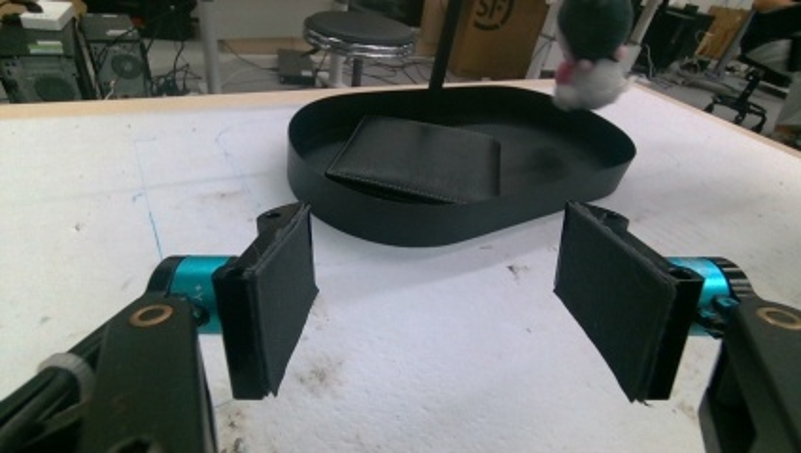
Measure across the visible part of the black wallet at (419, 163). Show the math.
Actual size ≈ 11.1 cm
Opposite edges: (342, 150), (497, 176)
Size in the image = √((497 - 342)² + (176 - 150)²) = 157 px
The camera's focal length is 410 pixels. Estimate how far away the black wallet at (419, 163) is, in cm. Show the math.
Distance from the camera = focal length × actual size / size in the image = 410 × 11.1 / 157 = 29.0 cm
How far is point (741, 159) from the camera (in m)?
0.45
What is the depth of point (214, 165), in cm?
27.4
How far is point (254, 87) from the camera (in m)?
2.00
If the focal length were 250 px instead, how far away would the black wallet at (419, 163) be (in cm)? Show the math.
Distance from the camera = focal length × actual size / size in the image = 250 × 11.1 / 157 = 17.7 cm
